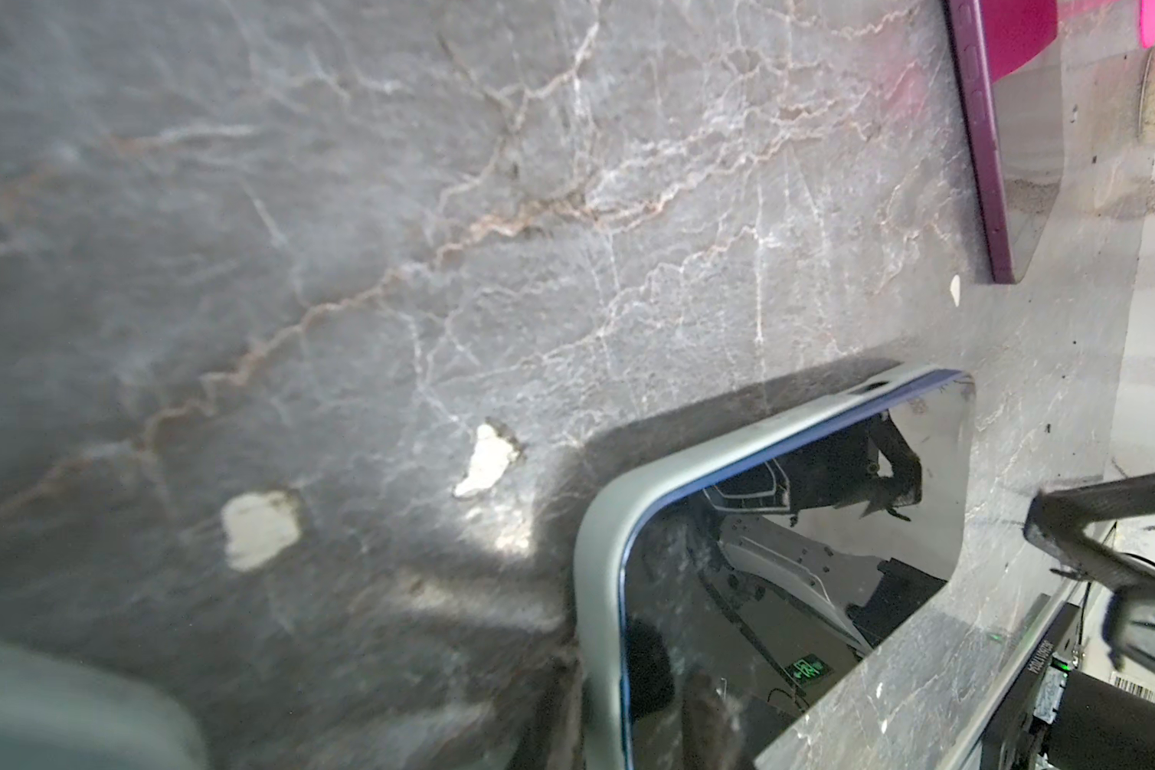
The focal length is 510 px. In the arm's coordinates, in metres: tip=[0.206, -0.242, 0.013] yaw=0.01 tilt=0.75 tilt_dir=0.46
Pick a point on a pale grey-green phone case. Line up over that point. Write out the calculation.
Pale grey-green phone case: pixel (600, 576)
Where the gripper would land: (620, 690)
Offset right in the picture ≈ -0.006 m
Offset up in the picture ≈ 0.023 m
Picture right, in the arm's axes = (cos(yaw), sin(yaw)) = (cos(0.01), sin(0.01)) = (1.000, 0.010)
Picture up, in the arm's axes = (-sin(yaw), cos(yaw)) = (-0.010, 1.000)
Move = offset right · picture right + offset up · picture up = -0.006 · (1.000, 0.010) + 0.023 · (-0.010, 1.000) = (-0.006, 0.023) m
New position = tip + move = (0.206, -0.242) + (-0.006, 0.023) = (0.200, -0.219) m
Distance to move = √((-0.006)² + 0.023²) = 0.024 m
Already lined up (within 0.02 m)? 0.024 ≥ 0.02, so no
